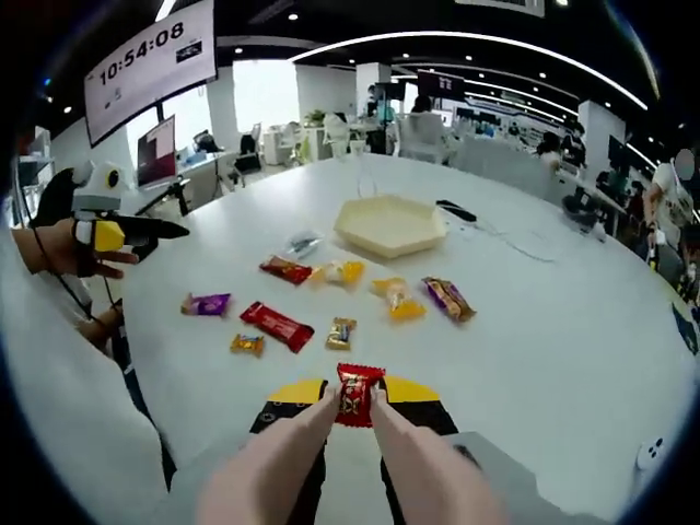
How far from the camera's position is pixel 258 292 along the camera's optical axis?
316mm

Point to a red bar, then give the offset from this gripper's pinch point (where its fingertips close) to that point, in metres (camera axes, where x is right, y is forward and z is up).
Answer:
[276,325], offset (-0.103, 0.127, -0.008)

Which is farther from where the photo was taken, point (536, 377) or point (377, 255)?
point (377, 255)

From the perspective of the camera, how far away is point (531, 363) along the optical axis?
205 millimetres

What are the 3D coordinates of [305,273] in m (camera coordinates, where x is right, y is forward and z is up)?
(-0.072, 0.334, -0.004)

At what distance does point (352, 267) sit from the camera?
0.33 m

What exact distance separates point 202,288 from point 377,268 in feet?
0.95

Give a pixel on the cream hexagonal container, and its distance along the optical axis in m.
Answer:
[391, 224], 0.455 m

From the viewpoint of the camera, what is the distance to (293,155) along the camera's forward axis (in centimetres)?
396.4

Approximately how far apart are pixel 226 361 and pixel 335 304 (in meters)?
0.16

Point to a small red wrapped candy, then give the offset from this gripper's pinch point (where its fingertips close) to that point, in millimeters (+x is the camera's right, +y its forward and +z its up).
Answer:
(353, 394), offset (-12, -14, -11)

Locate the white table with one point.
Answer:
(570,328)

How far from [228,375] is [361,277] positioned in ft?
0.74

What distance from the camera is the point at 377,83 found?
2.98 meters

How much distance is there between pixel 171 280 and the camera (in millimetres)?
338

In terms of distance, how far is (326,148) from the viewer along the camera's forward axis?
3537 mm

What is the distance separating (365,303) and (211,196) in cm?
268.0

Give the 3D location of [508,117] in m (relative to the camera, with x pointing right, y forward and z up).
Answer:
(3.957, 3.975, 3.976)

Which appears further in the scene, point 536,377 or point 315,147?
point 315,147

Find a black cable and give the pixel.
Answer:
(455, 209)

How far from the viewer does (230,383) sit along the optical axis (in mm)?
204

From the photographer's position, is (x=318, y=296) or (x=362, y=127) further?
(x=362, y=127)
